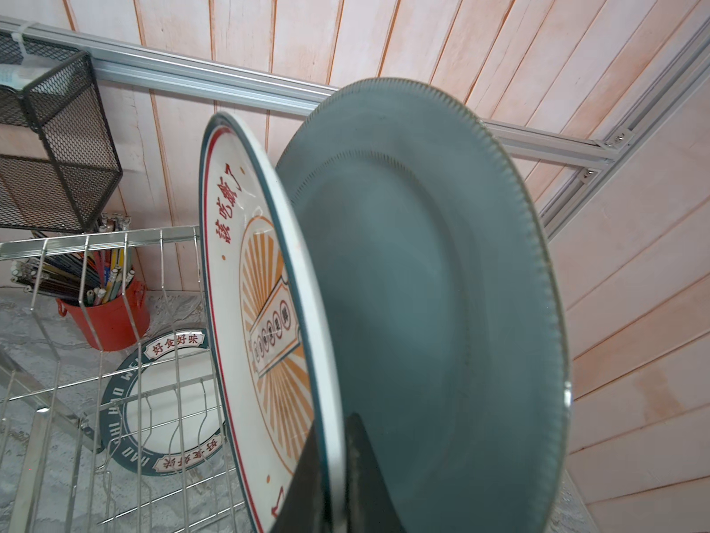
Moving the dish rack seen at column 132, row 502 over to the green-rimmed plate seen at column 413, row 208 requires a horizontal shift in the frame to the right.
Looking at the image, the dish rack seen at column 132, row 502 is positioned relative to the green-rimmed plate seen at column 413, row 208 in this vertical direction: down.
the green-rimmed plate seen at column 413, row 208 is the destination; in depth from the camera, the dish rack seen at column 132, row 502 goes closer
